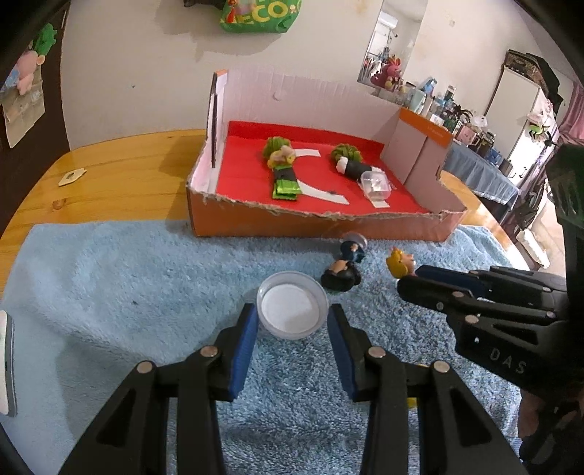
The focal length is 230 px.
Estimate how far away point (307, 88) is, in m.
0.26
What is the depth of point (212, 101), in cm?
16.9
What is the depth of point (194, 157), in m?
0.26
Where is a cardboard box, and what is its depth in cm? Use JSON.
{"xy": [254, 94], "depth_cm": 25.2}
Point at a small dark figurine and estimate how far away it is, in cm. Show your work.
Location: (343, 274)
Endpoints: (332, 264), (347, 290)
Size in the image = √((347 − 332)² + (290 − 264)²) = 30 px
Actual size ≈ 2.2 cm
Depth = focal length × actual size / size in the image = 230 × 2.2 / 30 = 16.9 cm
